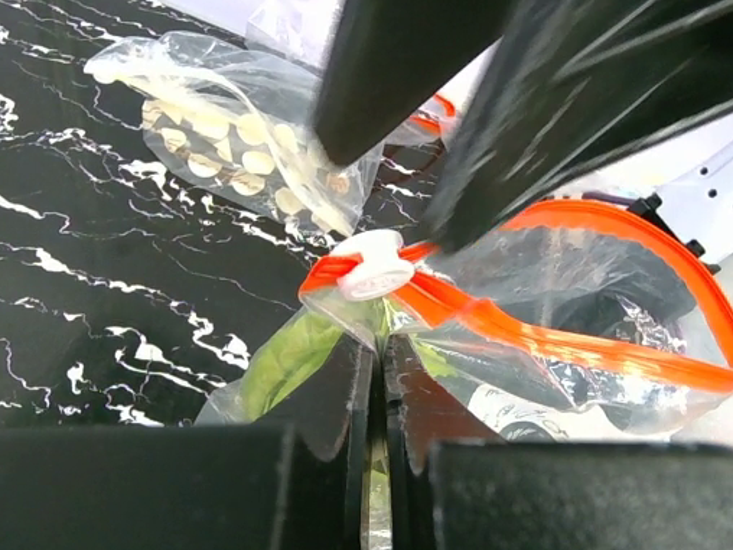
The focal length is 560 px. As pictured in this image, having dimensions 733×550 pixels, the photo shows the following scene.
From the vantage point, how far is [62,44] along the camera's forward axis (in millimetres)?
592

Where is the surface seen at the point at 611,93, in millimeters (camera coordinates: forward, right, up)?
(106, 47, 35)

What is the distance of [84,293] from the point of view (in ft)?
1.401

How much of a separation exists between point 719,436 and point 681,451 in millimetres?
572

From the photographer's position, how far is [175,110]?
50.1 cm

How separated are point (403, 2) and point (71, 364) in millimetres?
367

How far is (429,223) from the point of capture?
0.102 m

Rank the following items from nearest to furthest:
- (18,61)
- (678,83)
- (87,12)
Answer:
(678,83) → (18,61) → (87,12)

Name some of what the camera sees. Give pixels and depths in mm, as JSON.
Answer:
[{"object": "white slider", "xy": [370, 270], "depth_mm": 116}]

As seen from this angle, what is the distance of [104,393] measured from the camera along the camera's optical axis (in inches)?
15.22

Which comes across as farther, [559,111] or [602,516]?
[559,111]

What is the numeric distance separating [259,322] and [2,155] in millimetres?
266

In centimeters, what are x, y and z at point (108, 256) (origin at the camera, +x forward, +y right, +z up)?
(45.2, -20.4, 1.5)

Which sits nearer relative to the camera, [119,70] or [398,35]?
[398,35]

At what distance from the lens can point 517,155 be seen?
0.326ft

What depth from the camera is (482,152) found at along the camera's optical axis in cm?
9.4

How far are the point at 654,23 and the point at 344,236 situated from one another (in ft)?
1.438

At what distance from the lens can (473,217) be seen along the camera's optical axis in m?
0.104
